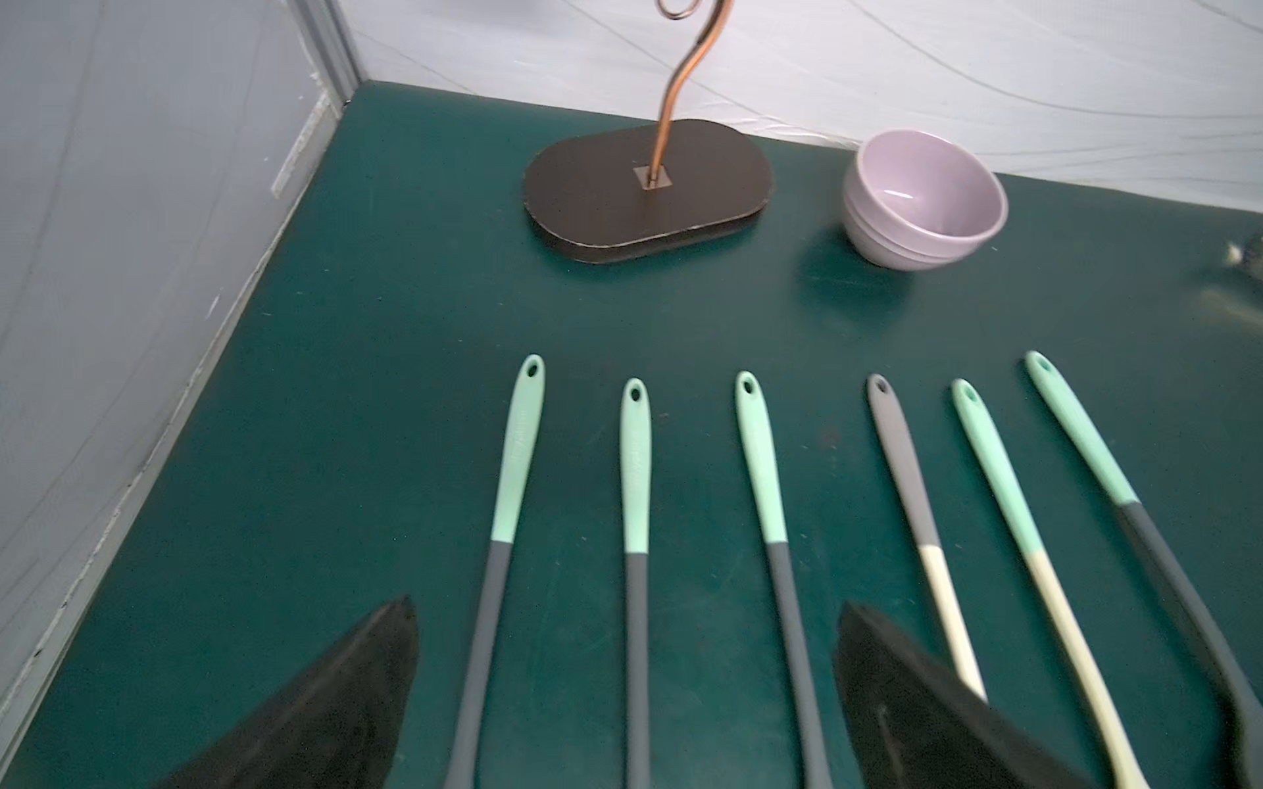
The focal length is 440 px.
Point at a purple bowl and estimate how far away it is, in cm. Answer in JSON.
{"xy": [923, 198], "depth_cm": 36.1}
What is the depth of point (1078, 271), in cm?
39.0
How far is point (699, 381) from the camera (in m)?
0.307
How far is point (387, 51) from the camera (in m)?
0.398
